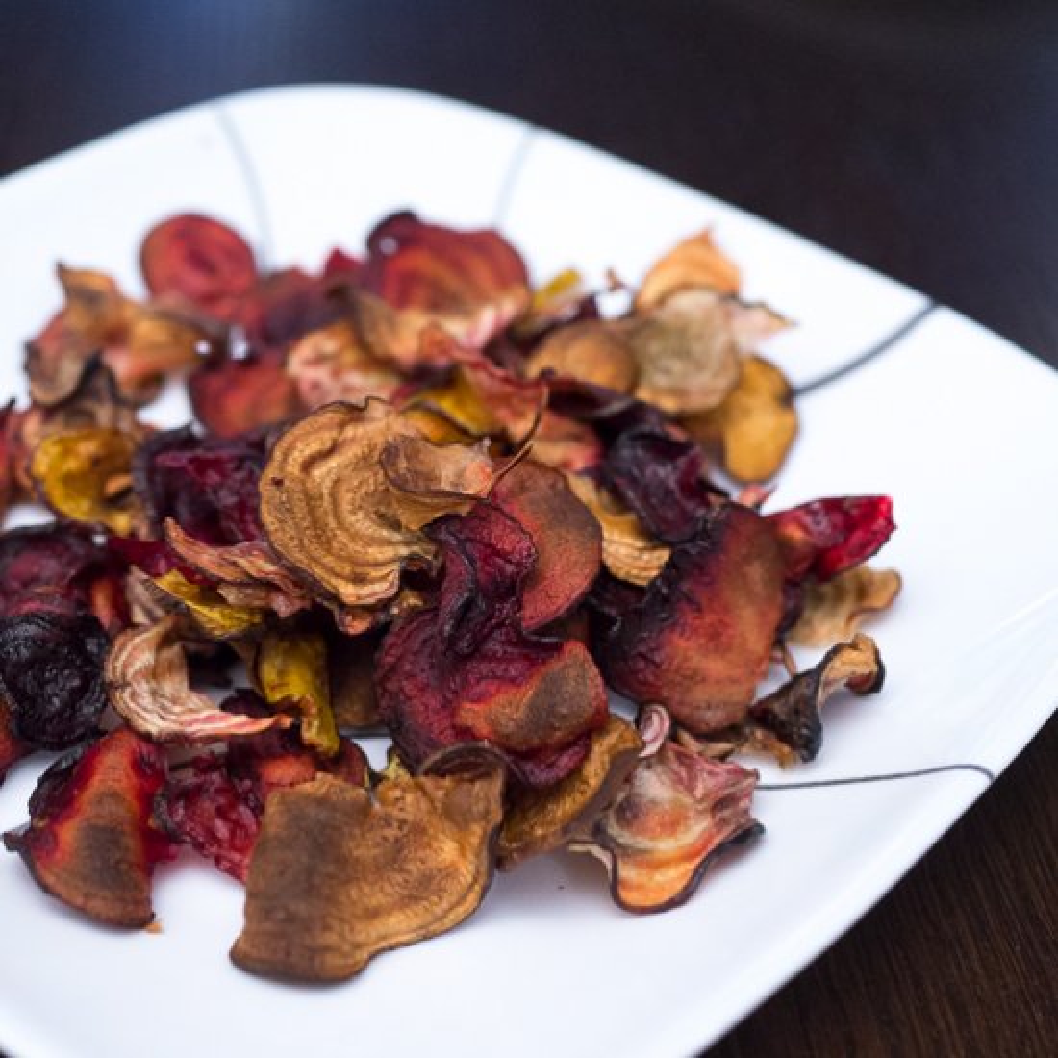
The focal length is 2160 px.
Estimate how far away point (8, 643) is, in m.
0.357
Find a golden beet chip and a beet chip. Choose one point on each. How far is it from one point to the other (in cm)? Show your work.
Golden beet chip: at (364, 870), depth ~ 33.1 cm
Beet chip: at (487, 662), depth ~ 34.3 cm
Gap across the image ~ 3.6 cm
Depth gap = 34.3 - 33.1 = 1.2 cm
Total distance = sqrt(gap across the image**2 + depth gap**2) = sqrt(3.6**2 + 1.2**2) = 3.8 cm
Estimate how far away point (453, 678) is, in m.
0.342
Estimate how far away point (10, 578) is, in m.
0.384
